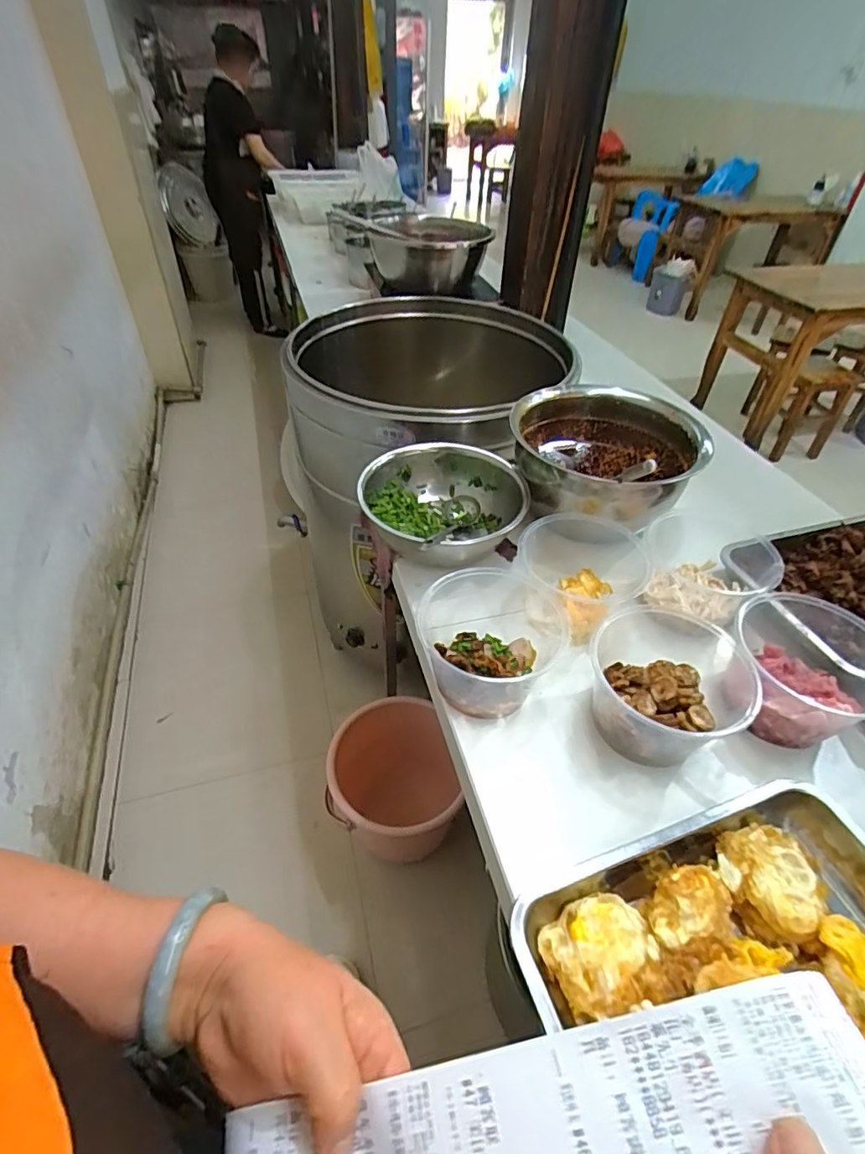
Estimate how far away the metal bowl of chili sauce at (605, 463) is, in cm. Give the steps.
Edges: (514, 452), (713, 452)
Real size ≈ 32.6 cm
Size in the image = 713 − 514 = 199 px
Focal length ≈ 540 px
Depth = focal length × real size ÷ size in the image = 540 × 32.6 ÷ 199 = 88.5 cm
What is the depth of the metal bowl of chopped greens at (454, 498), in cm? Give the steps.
Edges: (358, 505), (529, 505)
Real size ≈ 27.0 cm
Size in the image = 529 − 358 = 171 px
Depth = focal length × real size ÷ size in the image = 540 × 27.0 ÷ 171 = 85.3 cm
